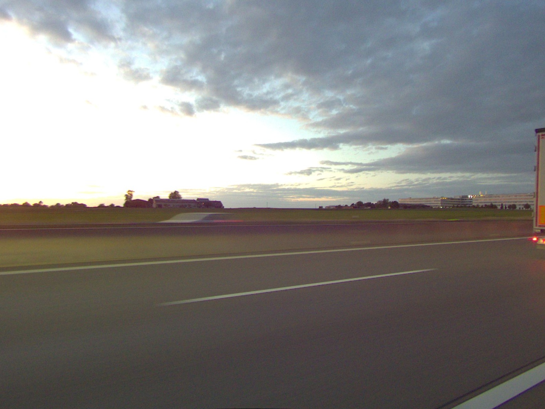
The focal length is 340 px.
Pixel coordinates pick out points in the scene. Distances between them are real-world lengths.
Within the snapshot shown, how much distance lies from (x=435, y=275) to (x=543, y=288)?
6.09 feet

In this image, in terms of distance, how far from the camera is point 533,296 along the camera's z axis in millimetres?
6159

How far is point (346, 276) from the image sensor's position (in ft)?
24.1

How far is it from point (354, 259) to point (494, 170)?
16.7 ft

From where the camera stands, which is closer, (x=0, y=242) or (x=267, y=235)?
(x=0, y=242)

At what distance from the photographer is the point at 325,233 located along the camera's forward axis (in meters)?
12.6

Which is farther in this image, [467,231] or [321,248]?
[467,231]

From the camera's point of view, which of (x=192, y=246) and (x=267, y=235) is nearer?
(x=192, y=246)

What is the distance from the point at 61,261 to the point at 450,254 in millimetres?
11348

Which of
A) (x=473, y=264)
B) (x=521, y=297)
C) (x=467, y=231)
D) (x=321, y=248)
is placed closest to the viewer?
(x=521, y=297)

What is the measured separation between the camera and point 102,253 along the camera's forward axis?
8.31 meters

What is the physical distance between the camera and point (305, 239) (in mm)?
12042

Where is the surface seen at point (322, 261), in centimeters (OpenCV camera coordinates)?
(135, 149, 916)

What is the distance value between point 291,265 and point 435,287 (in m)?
3.30

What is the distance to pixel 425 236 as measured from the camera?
52.0ft

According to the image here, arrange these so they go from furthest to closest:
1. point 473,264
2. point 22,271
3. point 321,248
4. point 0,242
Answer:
point 321,248
point 473,264
point 0,242
point 22,271

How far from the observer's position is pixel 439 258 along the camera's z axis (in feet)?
34.0

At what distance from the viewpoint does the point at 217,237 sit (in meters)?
10.2

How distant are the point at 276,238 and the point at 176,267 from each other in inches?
170

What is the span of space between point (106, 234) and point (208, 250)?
2850 mm

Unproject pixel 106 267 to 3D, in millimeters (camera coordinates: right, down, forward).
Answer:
(-3839, 1399, 7557)

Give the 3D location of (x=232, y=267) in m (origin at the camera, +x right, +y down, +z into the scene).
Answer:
(-0.96, 1.43, 7.87)

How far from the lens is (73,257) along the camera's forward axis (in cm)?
789
